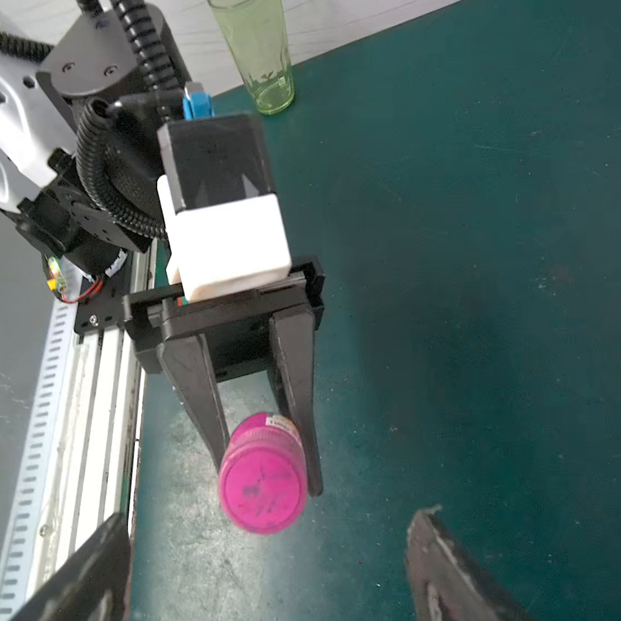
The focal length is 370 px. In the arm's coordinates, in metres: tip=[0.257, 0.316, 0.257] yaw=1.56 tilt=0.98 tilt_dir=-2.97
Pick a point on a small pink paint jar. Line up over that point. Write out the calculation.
Small pink paint jar: pixel (264, 462)
Going straight down, the gripper lands at: (341, 535)
Gap right in the picture ≈ -0.008 m
Gap up in the picture ≈ 0.022 m
Picture right, in the arm's axes = (cos(yaw), sin(yaw)) = (cos(1.56), sin(1.56)) = (0.011, 1.000)
Picture up, in the arm's axes = (-sin(yaw), cos(yaw)) = (-1.000, 0.011)
Move = gap right × picture right + gap up × picture up = -0.008 × (0.011, 1.000) + 0.022 × (-1.000, 0.011) = (-0.022, -0.008) m
Goal = tip + move = (0.257, 0.316) + (-0.022, -0.008) = (0.235, 0.308) m
Distance to move = √((-0.022)² + (-0.008)²) = 0.023 m
Lined up before the move (within 0.02 m)? 0.023 ≥ 0.02, so no
